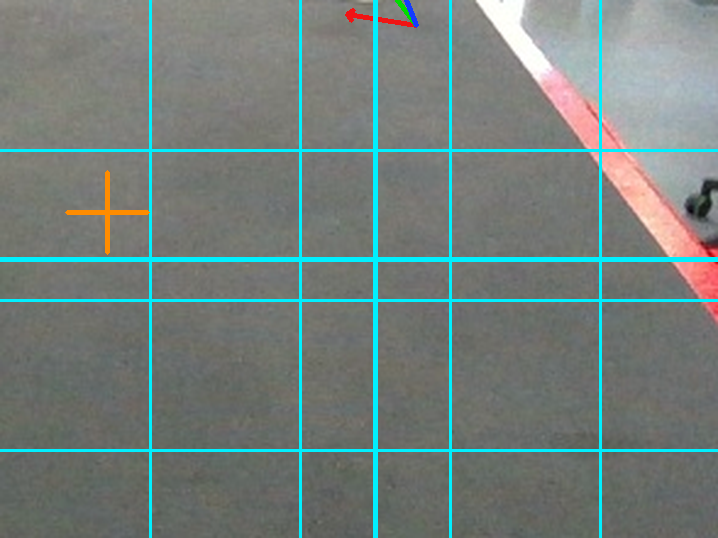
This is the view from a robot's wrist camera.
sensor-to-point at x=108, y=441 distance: 43.6 centimetres.
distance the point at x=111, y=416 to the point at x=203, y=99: 45.3 centimetres.
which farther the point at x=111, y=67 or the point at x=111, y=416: The point at x=111, y=67.
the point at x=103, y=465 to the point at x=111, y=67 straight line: 57.1 centimetres.
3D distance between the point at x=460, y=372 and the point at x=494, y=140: 33.7 centimetres.
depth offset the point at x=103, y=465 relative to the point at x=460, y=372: -9.1 centimetres.
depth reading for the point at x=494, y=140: 80.5 centimetres.
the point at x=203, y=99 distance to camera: 84.8 centimetres.
